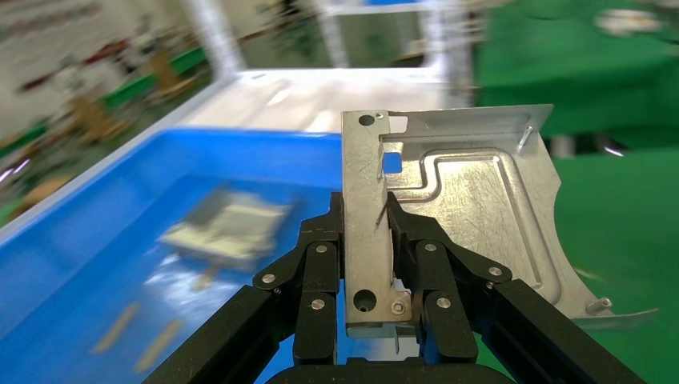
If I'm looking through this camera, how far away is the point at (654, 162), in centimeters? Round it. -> approximately 66 cm
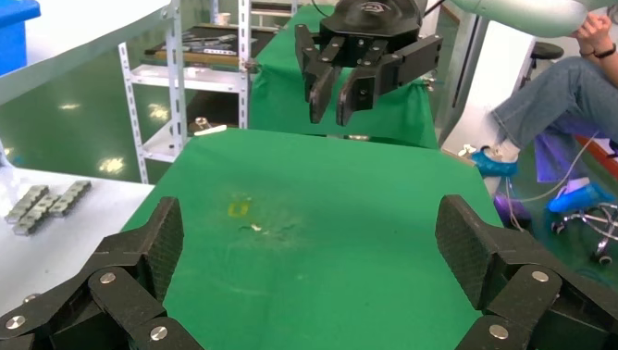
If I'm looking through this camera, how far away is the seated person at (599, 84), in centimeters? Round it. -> approximately 173 cm
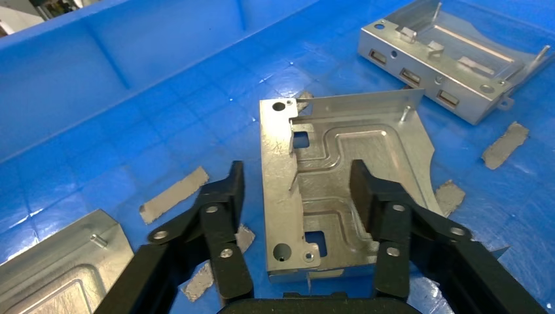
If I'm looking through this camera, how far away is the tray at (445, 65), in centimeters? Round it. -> approximately 29 cm
